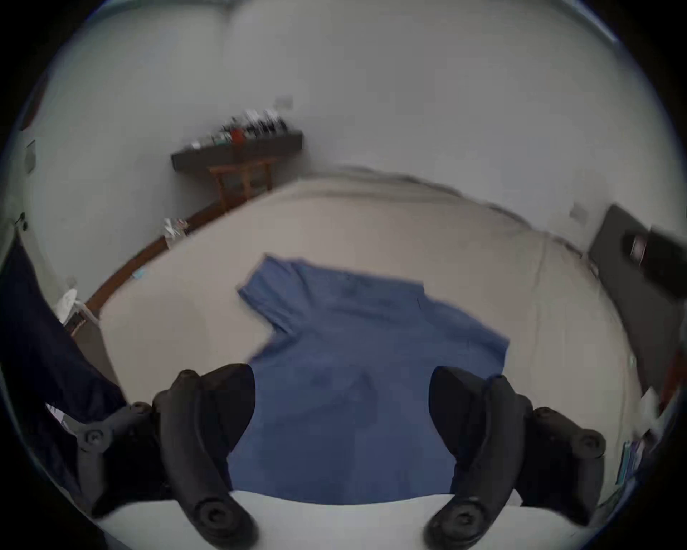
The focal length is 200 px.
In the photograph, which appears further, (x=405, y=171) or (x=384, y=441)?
(x=405, y=171)

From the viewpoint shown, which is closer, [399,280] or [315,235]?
[399,280]

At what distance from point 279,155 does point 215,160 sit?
1.358 ft

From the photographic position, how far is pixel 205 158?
94.0cm

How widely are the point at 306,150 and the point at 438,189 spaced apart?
0.961 meters

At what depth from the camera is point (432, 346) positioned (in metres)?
0.313

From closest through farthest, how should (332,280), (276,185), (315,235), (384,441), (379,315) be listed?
(384,441) < (379,315) < (332,280) < (315,235) < (276,185)

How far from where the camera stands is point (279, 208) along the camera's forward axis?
661 millimetres

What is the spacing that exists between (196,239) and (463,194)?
1361 mm

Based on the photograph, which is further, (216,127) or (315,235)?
(216,127)

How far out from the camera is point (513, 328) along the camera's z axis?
33.9 centimetres

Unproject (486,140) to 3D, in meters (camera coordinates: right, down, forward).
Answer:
(0.799, -0.758, 0.785)

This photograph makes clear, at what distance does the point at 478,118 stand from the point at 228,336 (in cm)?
141.2

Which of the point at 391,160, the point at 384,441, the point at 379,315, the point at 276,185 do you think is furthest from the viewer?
the point at 276,185

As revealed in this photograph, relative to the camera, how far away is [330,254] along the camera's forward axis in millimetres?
483

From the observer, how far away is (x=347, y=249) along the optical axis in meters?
0.503

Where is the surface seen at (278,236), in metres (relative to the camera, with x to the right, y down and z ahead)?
(-0.177, -0.108, 0.532)

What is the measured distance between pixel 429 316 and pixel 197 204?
203.5 cm

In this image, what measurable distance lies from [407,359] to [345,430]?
0.472 feet

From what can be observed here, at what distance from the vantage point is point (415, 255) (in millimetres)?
507

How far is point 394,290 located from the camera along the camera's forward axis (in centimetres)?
40.8

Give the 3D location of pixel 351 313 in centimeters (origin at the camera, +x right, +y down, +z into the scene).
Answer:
(1.4, 6.8, 35.9)

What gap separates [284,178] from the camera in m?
1.532
